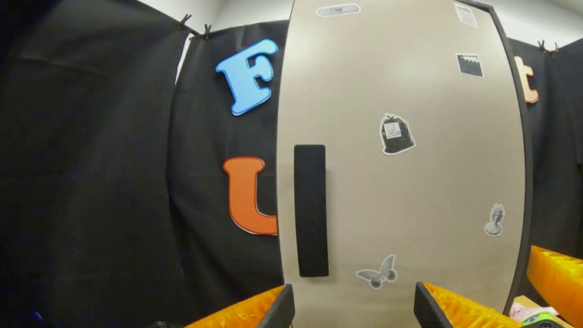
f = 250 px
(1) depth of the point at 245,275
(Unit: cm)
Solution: 81.3 centimeters
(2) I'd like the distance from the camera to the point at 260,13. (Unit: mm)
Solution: 992 millimeters
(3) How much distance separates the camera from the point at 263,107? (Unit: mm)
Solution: 903 millimeters
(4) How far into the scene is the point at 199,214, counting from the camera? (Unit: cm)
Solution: 85.6 centimeters
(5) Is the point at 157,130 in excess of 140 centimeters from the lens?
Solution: no
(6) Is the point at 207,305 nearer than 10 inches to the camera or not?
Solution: no
